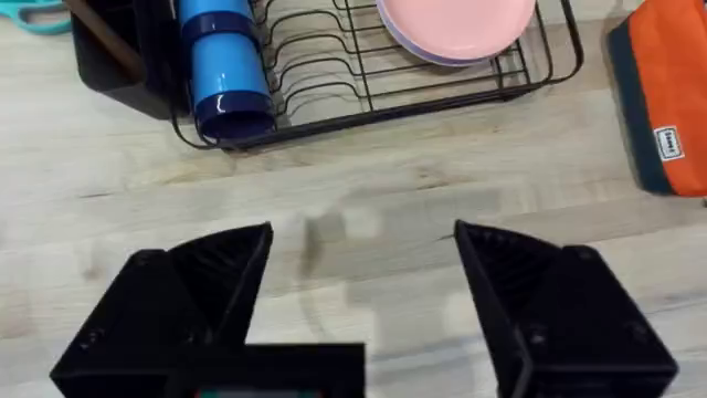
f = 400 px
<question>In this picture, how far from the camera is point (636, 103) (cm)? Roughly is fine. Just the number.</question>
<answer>47</answer>
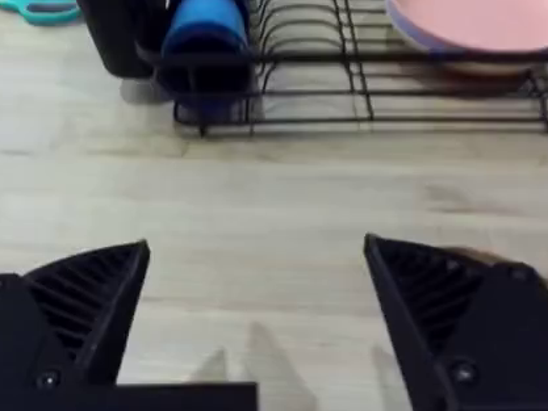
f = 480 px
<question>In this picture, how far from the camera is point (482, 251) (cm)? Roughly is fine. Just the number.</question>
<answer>37</answer>
